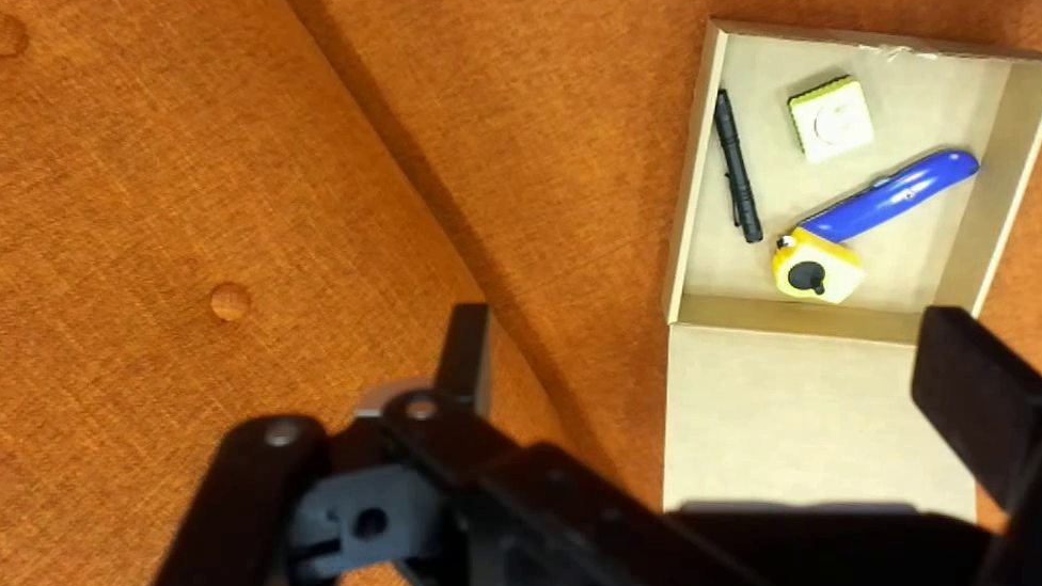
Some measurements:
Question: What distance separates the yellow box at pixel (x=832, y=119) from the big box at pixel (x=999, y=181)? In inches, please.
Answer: 5.6

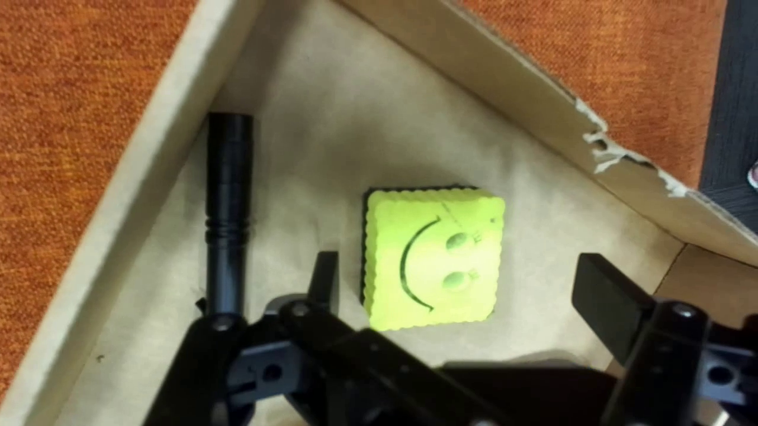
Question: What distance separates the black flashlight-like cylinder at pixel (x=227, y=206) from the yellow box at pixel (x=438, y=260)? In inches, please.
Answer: 3.1

